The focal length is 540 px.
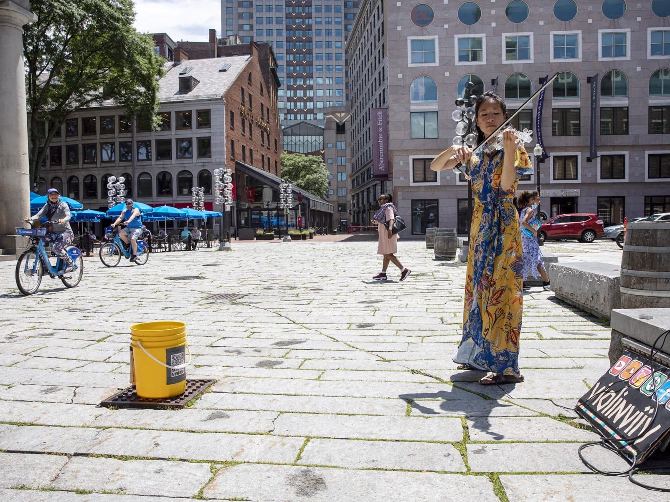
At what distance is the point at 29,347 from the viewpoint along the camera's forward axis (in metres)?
5.01

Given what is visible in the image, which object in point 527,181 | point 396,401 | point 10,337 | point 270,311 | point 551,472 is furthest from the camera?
point 527,181

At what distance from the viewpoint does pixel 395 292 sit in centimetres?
897

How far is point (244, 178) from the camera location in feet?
165

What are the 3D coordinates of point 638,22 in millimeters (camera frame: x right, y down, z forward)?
(21960, -16597, 39389)

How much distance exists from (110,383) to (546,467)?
2959 mm

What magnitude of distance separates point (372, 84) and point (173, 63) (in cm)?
2203

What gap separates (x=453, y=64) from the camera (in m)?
40.5

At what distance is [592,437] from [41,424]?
3023 mm

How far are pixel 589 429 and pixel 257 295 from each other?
6.64m

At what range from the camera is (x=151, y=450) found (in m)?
2.69

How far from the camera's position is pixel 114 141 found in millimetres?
47568

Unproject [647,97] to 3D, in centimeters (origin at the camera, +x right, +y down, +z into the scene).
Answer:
(2280, -1122, 3966)

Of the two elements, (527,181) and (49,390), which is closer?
(49,390)

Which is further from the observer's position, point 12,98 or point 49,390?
point 12,98

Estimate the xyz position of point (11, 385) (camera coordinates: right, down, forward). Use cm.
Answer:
(-232, 96, 383)

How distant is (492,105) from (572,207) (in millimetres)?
41095

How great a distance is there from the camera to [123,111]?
4680 centimetres

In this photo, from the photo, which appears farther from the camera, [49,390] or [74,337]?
[74,337]

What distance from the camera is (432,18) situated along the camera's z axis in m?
40.6

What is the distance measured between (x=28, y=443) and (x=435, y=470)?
2.10 meters

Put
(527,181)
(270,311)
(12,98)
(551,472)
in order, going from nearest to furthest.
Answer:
1. (551,472)
2. (270,311)
3. (12,98)
4. (527,181)

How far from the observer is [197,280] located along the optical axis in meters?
11.4
